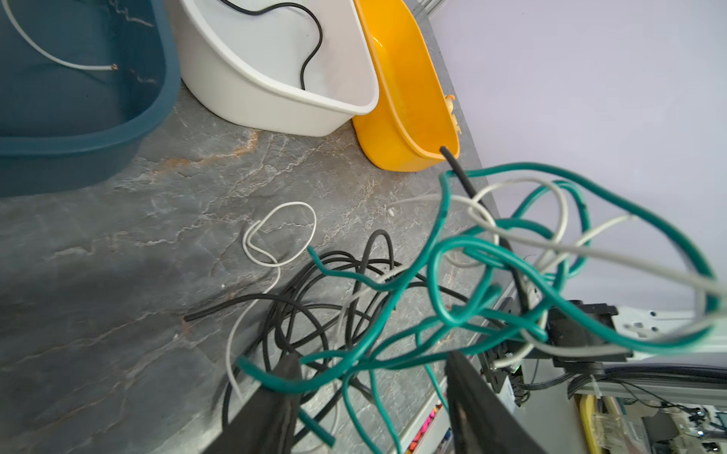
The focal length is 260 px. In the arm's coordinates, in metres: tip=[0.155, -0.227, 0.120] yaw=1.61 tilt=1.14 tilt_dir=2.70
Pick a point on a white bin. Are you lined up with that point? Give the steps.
White bin: pixel (236, 81)
Where the gripper would land if it went straight down: (245, 369)
Error right in the picture ≈ -0.059 m
Error up in the picture ≈ 0.146 m
Picture right, in the arm's axes = (cos(yaw), sin(yaw)) = (cos(1.61), sin(1.61)) = (-0.039, 0.999)
Picture up, in the arm's axes = (-sin(yaw), cos(yaw)) = (-0.999, -0.039)
Move = error right × picture right + error up × picture up = -0.059 × (-0.039, 0.999) + 0.146 × (-0.999, -0.039) = (-0.144, -0.065) m
New position = tip + move = (0.155, -0.227) + (-0.144, -0.065) = (0.011, -0.292) m
Length of the move = √((-0.144)² + (-0.065)²) = 0.158 m
Lined up (within 0.02 m)? 0.158 ≥ 0.02, so no
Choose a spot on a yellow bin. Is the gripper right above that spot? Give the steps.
Yellow bin: pixel (397, 120)
Where the gripper would land if it went straight down: (245, 369)
Error right in the picture ≈ 0.077 m
Error up in the picture ≈ 0.205 m
Picture right, in the arm's axes = (cos(yaw), sin(yaw)) = (cos(1.61), sin(1.61)) = (-0.039, 0.999)
Picture up, in the arm's axes = (-sin(yaw), cos(yaw)) = (-0.999, -0.039)
Move = error right × picture right + error up × picture up = 0.077 × (-0.039, 0.999) + 0.205 × (-0.999, -0.039) = (-0.208, 0.069) m
New position = tip + move = (0.155, -0.227) + (-0.208, 0.069) = (-0.053, -0.158) m
Length of the move = √((-0.208)² + 0.069²) = 0.219 m
Lined up (within 0.02 m)? 0.219 ≥ 0.02, so no
